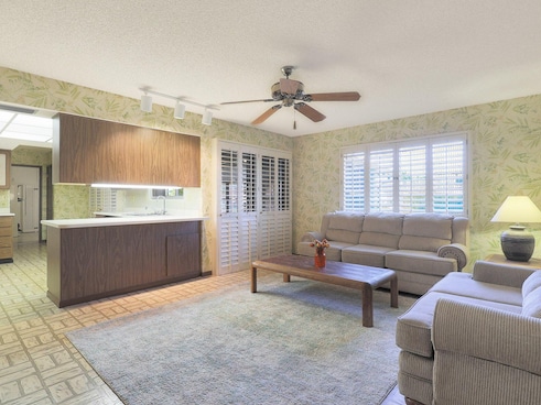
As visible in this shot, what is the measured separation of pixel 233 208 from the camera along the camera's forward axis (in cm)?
507

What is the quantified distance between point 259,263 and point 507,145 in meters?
3.54

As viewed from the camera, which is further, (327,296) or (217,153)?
(217,153)

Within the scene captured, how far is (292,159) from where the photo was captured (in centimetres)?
636

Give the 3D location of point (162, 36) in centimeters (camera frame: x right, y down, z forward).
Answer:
(-86, -131, 239)

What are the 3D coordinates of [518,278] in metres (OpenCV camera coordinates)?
(2.01, 0.62, 2.71)

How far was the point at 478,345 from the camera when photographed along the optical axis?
1.62 meters

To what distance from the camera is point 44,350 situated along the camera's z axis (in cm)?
232

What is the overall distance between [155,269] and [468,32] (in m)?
4.08

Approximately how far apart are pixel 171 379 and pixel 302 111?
103 inches

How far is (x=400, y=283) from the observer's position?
4013 mm

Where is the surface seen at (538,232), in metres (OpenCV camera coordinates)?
(3.29, 0.37, 4.13)

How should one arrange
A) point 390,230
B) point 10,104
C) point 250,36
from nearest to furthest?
point 250,36, point 10,104, point 390,230

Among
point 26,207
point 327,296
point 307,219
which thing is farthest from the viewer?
point 26,207

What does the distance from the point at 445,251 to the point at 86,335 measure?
3.95m

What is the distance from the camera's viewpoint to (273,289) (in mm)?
4021

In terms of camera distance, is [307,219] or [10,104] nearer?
[10,104]

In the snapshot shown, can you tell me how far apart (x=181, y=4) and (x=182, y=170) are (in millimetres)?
2757

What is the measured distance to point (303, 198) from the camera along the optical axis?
6.24m

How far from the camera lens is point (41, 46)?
8.04 ft

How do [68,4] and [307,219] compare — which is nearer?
[68,4]

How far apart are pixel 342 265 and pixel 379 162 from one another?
2.27 meters

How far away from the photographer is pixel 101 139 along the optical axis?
3.63 meters
